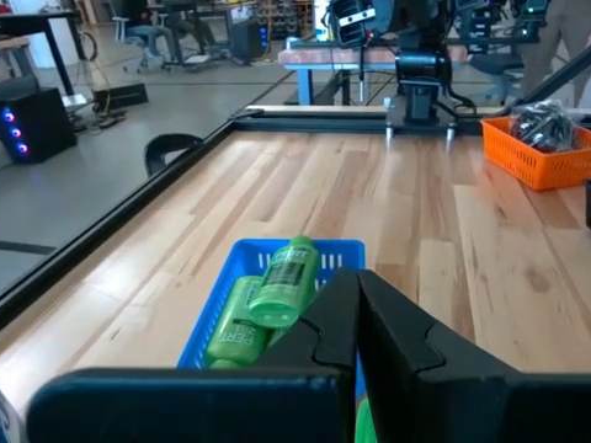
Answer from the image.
**Question:** For my depth test, please say which of the point at (116, 259) and the point at (507, 135) is the farther object.
**Answer:** point at (507, 135)

**Question:** Identify whichever of the point at (484, 422) and the point at (528, 295) lies farther from the camera.
**Answer:** point at (528, 295)

**Question:** Distance of the point at (415, 236) from the lens (centimeters)? Digits only.
**Answer:** 44.2

**Question:** camera distance: the point at (409, 214) less than the point at (253, 42)? Write 1 for yes and 0 for no.
**Answer:** 1

